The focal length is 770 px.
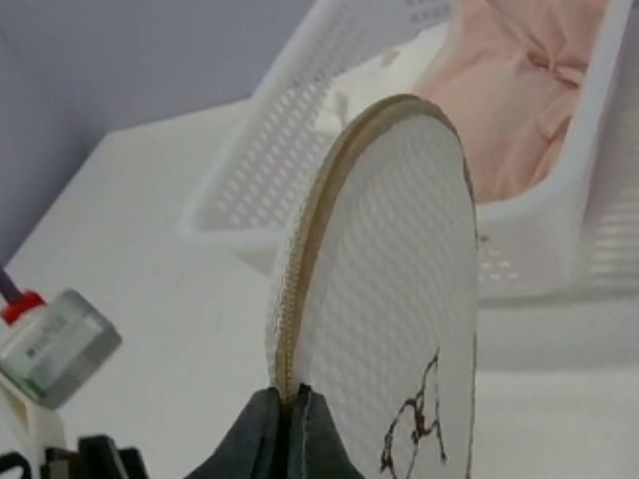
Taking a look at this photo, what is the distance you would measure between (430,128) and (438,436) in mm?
86

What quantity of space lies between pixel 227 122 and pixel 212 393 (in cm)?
38.4

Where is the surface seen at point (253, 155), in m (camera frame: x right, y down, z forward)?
(-0.047, -0.059, 0.557)

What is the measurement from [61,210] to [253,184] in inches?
16.33

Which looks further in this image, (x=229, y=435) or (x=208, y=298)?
(x=208, y=298)

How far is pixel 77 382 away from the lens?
303 millimetres

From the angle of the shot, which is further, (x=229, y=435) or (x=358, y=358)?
(x=358, y=358)

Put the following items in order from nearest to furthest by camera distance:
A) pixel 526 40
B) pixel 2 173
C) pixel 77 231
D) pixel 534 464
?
pixel 534 464, pixel 526 40, pixel 77 231, pixel 2 173

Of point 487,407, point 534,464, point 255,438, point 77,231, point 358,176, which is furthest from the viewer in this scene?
point 77,231

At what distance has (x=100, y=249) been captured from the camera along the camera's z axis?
76.8 centimetres

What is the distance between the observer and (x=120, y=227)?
0.782 metres

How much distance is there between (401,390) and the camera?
0.636 feet

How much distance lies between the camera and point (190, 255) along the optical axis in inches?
26.75

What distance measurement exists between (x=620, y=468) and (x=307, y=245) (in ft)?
0.889

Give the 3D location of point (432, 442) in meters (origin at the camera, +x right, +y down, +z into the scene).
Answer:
(0.032, 0.058, 0.214)

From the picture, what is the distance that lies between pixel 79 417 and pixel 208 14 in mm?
424

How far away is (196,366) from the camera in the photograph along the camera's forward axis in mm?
562

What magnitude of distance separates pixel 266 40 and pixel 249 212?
0.306m

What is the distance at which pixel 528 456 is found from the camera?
0.381 m

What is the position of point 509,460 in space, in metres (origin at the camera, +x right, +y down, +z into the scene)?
(0.097, 0.113, 0.384)

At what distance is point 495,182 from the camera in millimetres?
496

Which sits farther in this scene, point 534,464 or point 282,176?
point 282,176

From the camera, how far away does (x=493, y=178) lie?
49.7 centimetres
